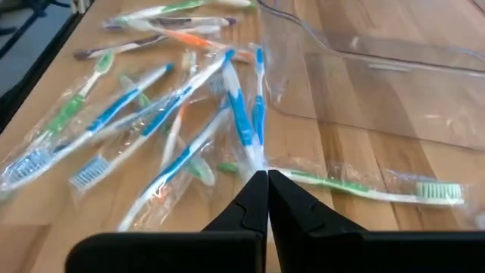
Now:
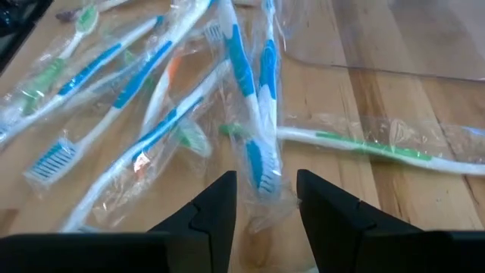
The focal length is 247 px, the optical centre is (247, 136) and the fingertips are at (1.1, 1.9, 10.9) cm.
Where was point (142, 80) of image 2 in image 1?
[159, 123]
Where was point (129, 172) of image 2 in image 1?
[158, 196]
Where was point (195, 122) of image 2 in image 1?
[203, 159]
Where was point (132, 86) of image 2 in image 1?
[150, 128]
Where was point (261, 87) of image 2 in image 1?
[253, 136]
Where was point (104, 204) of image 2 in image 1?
[142, 220]
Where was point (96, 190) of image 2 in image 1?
[136, 208]
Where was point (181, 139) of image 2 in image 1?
[195, 172]
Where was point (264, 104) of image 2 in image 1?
[256, 149]
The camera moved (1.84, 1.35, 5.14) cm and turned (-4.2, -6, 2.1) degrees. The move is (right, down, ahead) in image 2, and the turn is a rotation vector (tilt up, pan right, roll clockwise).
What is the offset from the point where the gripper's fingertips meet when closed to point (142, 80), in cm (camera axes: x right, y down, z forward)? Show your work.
Match in image 1: (159, 123)
Lens distortion: small
Corrected for the turn = (159, 123) rotated by (4.2, 6, -2.1) degrees = (186, 108)
Disparity in x = 186 - 142 = 44 px
Pixels from centre = 186 - 247 = -61 px
Depth = (focal length * move right - pixels from centre * move ahead) / disparity = (247 * 1.84 - (-61) * 5.14) / 44 = (454.48 - (-313.54)) / 44 = 768.02 / 44 = 17.5 cm
Right of the camera = (x - centre x) * depth / focal length = (142 - 247) * 17.5 / 247 = -7.4 cm
Down from the camera = (y - centre y) * depth / focal length = (80 - 136) * 17.5 / 247 = -4.0 cm
From the fingertips = (right, down, depth) - fingertips = (-7.4, -4.0, 17.5) - (1.1, 1.9, 10.9) = (-8.5, -5.9, 6.6) cm
Between the fingers? no
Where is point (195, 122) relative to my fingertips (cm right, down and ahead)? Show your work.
Match in image 1: (203, 159)
Lens distortion: small
Corrected for the turn = (203, 159) rotated by (4.2, 6, -2.1) degrees = (230, 142)
Disparity in x = 230 - 195 = 35 px
Pixels from centre = 230 - 247 = -17 px
Depth = (focal length * move right - pixels from centre * move ahead) / disparity = (247 * 1.84 - (-17) * 5.14) / 35 = (454.48 - (-87.38)) / 35 = 541.86 / 35 = 15.5 cm
Right of the camera = (x - centre x) * depth / focal length = (195 - 247) * 15.5 / 247 = -3.3 cm
Down from the camera = (y - centre y) * depth / focal length = (122 - 136) * 15.5 / 247 = -0.9 cm
From the fingertips = (right, down, depth) - fingertips = (-3.3, -0.9, 15.5) - (1.1, 1.9, 10.9) = (-4.4, -2.8, 4.6) cm
Between the fingers? no
